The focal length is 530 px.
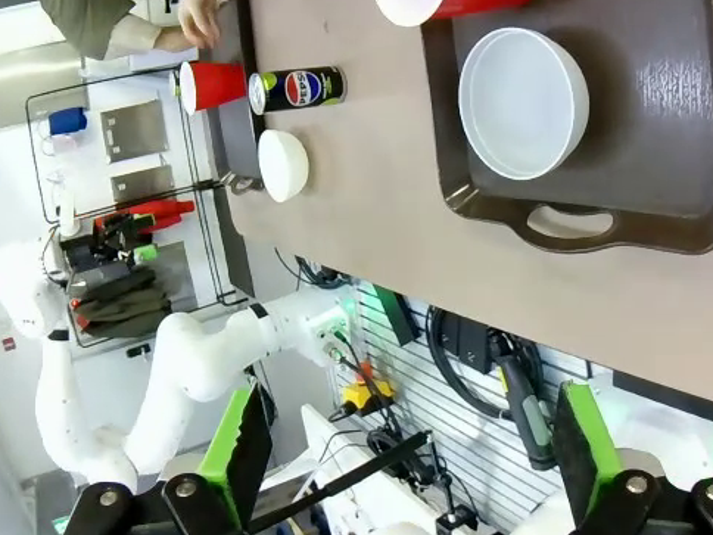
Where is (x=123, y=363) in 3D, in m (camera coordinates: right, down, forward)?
(-1.998, 0.819, 4.233)

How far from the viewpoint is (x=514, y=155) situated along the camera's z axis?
1.334ft

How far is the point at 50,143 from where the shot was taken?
12.026 ft

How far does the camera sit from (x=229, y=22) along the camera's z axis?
3.099 ft

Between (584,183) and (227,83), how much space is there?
72.6cm

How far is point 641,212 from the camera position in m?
0.35

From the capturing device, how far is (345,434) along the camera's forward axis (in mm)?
1309

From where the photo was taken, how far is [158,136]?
4.14m

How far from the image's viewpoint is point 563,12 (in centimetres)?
35.8

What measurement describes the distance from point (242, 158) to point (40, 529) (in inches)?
159.17

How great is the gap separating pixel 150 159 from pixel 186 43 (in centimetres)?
120.9

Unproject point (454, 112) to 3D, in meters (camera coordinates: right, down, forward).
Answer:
(0.092, -0.147, 0.488)

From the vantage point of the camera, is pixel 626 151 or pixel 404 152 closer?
pixel 626 151

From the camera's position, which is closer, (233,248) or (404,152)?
(404,152)

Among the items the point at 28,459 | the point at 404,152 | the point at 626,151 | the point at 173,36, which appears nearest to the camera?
the point at 626,151

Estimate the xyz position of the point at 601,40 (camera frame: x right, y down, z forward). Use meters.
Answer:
(0.178, -0.167, 0.338)

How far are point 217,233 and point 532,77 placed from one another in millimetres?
4444

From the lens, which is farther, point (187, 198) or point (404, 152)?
point (187, 198)

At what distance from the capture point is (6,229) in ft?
11.81

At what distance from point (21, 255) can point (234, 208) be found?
0.52 metres

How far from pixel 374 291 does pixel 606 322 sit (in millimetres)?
653

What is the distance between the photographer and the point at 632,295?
0.39m

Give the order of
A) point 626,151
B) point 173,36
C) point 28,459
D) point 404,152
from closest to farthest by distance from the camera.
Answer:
point 626,151, point 404,152, point 173,36, point 28,459
